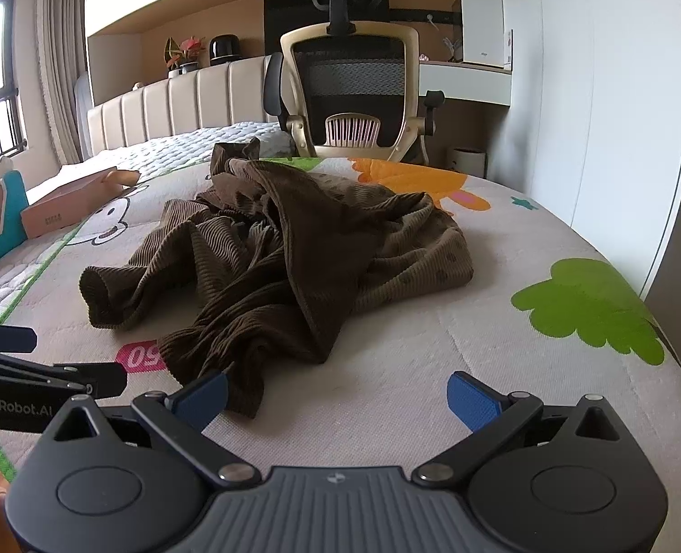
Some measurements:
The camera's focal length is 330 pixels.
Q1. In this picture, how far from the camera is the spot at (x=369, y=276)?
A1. About 0.260 m.

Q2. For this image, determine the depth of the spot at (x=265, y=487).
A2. About 0.051 m.

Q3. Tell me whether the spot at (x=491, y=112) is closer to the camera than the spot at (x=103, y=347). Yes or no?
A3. No.

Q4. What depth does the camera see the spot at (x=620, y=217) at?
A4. About 0.535 m.

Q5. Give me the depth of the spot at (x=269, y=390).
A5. About 0.188 m.

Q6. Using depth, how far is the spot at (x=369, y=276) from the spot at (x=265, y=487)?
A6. About 0.215 m.

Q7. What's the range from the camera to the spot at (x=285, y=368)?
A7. About 0.202 m.

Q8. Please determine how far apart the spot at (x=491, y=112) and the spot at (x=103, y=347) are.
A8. About 1.950 m.

